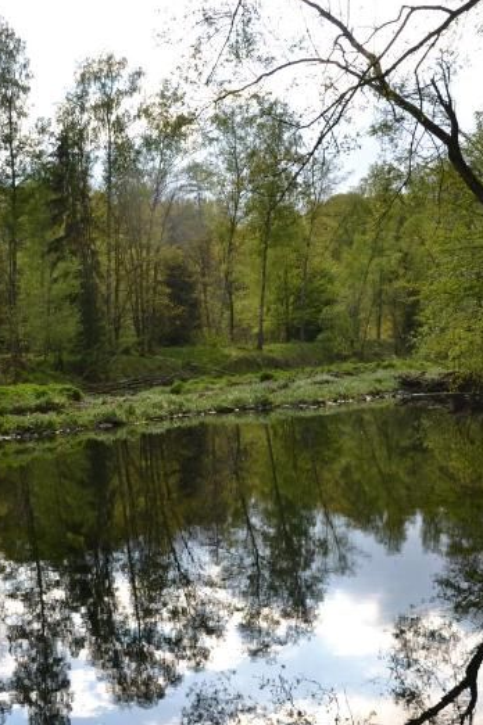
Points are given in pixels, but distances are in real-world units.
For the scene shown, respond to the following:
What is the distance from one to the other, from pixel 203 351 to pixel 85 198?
9.93 metres

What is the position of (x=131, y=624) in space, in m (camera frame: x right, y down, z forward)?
(-0.91, 2.16, 6.23)

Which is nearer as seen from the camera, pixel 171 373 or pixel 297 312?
pixel 171 373

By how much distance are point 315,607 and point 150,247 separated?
37.3 meters

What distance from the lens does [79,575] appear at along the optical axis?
778 cm

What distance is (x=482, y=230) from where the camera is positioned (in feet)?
56.4

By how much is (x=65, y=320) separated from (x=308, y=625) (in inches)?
1122

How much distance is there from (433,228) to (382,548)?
11.6 m

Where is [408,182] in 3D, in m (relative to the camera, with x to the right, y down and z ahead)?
(2.15, -2.30, 10.39)

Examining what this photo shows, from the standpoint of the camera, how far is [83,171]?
123 feet

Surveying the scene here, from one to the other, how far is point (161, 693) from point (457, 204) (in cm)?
1242

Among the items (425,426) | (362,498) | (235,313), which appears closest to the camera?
(362,498)

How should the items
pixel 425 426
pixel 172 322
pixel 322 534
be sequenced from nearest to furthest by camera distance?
pixel 322 534, pixel 425 426, pixel 172 322

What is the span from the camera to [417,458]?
49.2 ft

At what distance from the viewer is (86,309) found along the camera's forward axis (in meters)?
34.9

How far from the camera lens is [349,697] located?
468cm

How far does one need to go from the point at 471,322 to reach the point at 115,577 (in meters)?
12.4

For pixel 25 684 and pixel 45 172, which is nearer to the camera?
pixel 25 684

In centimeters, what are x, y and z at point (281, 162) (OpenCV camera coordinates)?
(48, -244, 995)

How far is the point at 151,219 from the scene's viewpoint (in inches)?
1634

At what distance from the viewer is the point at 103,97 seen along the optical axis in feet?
121

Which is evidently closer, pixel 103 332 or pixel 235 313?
pixel 103 332

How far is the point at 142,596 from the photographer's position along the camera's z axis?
6.98m
